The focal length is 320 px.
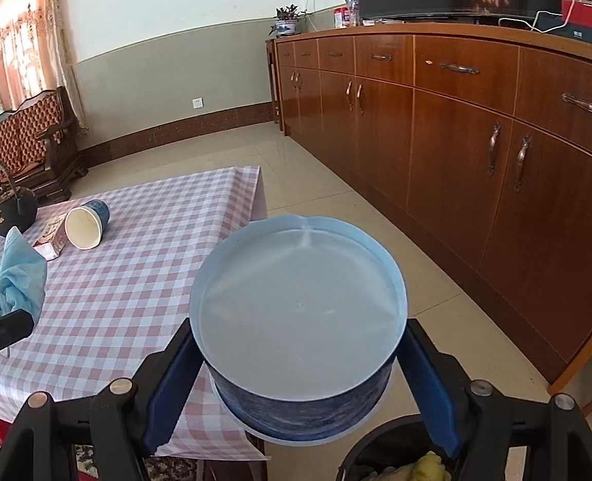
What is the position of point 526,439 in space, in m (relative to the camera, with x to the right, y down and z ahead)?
(0.060, 0.052, 0.054)

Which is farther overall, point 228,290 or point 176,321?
point 176,321

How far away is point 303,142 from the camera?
2020mm

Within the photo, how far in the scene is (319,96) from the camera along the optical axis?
5.073 feet

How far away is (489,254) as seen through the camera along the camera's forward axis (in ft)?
2.44

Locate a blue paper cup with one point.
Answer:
[301, 322]

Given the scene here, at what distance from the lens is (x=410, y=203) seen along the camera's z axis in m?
1.07

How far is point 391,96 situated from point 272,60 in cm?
166.4

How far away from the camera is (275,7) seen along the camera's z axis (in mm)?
2196

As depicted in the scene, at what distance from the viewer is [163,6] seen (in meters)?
1.92

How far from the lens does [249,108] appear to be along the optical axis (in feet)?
8.73

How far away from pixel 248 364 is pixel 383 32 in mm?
1120

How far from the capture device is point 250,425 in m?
0.11

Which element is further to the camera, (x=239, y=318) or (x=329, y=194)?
(x=329, y=194)

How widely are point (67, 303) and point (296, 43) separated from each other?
1814 mm

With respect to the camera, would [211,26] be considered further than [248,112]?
No

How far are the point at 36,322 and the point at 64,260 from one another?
0.35 metres

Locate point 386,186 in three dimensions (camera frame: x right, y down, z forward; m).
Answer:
(0.356, -0.215, 1.201)
